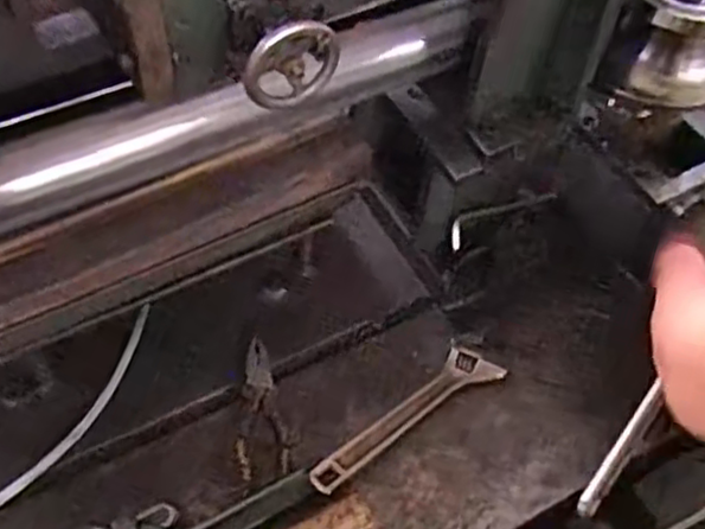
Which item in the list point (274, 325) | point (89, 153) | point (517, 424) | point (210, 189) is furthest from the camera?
point (274, 325)

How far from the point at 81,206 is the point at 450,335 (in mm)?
475

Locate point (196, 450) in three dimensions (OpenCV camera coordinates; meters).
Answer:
(-0.187, 0.222, 0.952)

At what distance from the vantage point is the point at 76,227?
2.578 ft

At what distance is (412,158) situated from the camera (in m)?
0.981

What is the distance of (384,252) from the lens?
1038 mm

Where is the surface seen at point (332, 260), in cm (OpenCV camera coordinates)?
(-2.7, -0.5, 105.3)

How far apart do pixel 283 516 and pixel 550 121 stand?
502 millimetres

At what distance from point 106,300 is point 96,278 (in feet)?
0.119

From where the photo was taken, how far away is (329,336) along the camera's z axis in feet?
3.431

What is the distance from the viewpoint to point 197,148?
0.826m

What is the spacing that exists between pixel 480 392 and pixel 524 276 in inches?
6.02

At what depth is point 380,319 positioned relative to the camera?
104.5 centimetres

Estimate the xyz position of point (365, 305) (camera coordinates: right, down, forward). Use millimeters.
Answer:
(17, 54, 1054)

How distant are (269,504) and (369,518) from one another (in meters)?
0.108

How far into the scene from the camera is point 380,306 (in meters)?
1.049

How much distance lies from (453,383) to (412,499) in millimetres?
144

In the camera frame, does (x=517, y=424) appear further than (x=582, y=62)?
Yes

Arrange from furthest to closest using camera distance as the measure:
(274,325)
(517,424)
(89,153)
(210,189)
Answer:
1. (274,325)
2. (517,424)
3. (210,189)
4. (89,153)

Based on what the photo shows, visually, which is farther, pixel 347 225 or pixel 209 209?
pixel 347 225

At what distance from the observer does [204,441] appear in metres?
0.961

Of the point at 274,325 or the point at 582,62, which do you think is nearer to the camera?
the point at 582,62

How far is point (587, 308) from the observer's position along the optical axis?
99.4 centimetres
